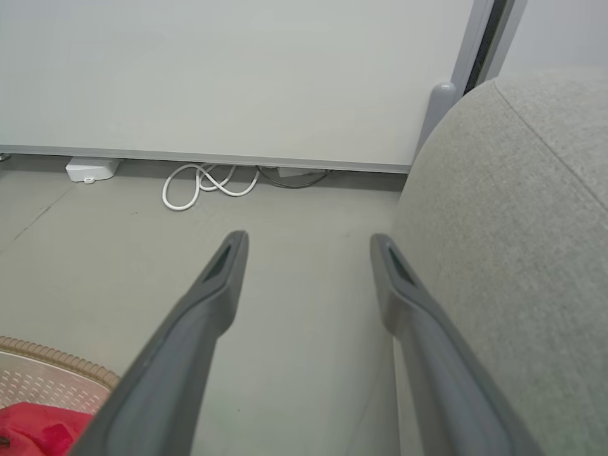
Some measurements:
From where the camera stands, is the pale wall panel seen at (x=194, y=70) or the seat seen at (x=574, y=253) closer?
The seat.

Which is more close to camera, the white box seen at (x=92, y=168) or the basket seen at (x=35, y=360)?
The basket.

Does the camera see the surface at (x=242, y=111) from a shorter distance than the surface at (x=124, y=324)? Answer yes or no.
No.

